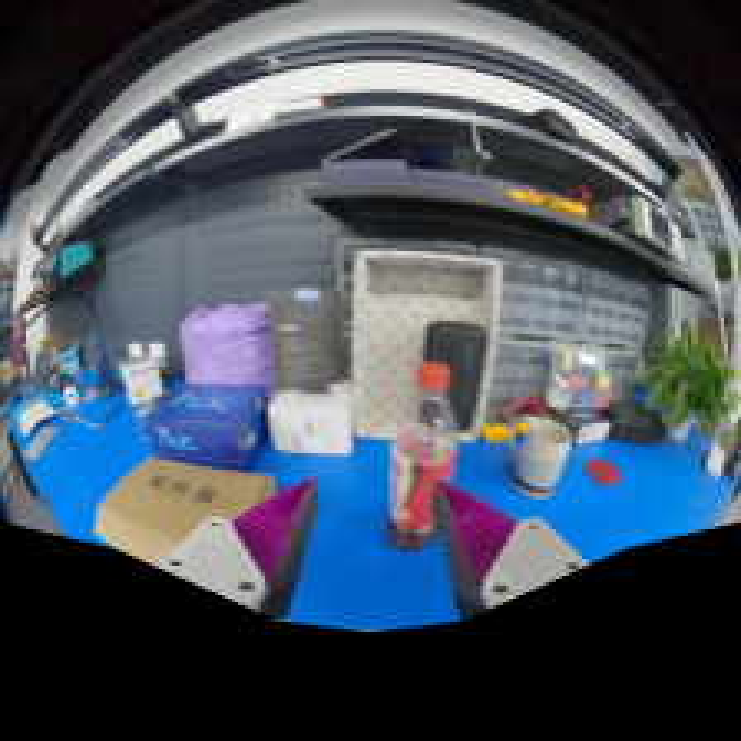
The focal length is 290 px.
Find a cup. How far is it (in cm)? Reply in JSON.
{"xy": [544, 454], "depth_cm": 35.5}
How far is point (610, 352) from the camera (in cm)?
55.4
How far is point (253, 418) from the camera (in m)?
0.47
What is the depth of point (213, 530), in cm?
8.1
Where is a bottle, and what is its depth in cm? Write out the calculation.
Pixel: (425, 451)
Endpoints: (391, 455), (454, 457)
Size in pixels = sqrt((454 - 391)**2 + (457 - 455)**2) = 63 px
Actual size ~ 6.0 cm
Depth = focal length * actual size / size in pixels = 290 * 6.0 / 63 = 27.6 cm
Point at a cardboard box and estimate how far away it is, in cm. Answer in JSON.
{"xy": [150, 511], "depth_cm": 23.3}
